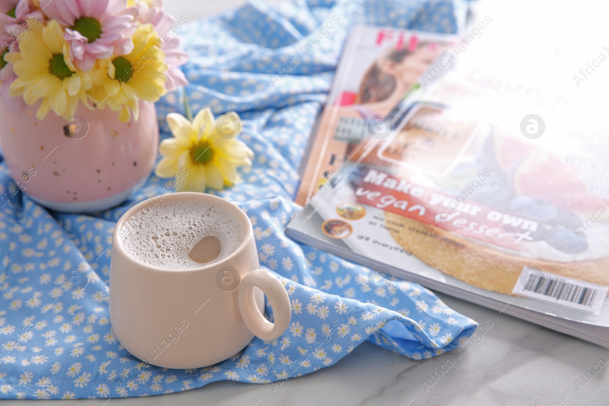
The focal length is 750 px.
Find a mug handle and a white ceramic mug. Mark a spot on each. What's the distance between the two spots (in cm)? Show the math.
Mug handle: at (274, 299), depth ≈ 46.1 cm
White ceramic mug: at (193, 300), depth ≈ 46.0 cm
Gap across the image ≈ 4.9 cm
Depth gap = 46.1 − 46.0 = 0.1 cm
Distance = √(gap across the image² + depth gap²) = √(4.9² + 0.1²) = 4.9 cm
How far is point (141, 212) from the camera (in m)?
0.505
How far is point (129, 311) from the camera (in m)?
0.476
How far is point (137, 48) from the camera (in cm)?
53.9
